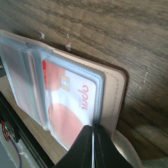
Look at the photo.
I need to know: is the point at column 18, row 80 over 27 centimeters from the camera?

No

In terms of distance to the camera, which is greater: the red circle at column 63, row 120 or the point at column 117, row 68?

The red circle at column 63, row 120

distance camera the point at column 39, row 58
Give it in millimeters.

113 millimeters

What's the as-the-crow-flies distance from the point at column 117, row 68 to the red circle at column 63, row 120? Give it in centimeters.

7.2 centimeters

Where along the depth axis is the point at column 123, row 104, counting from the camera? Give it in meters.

0.078 meters

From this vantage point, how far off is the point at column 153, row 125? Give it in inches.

2.7 inches

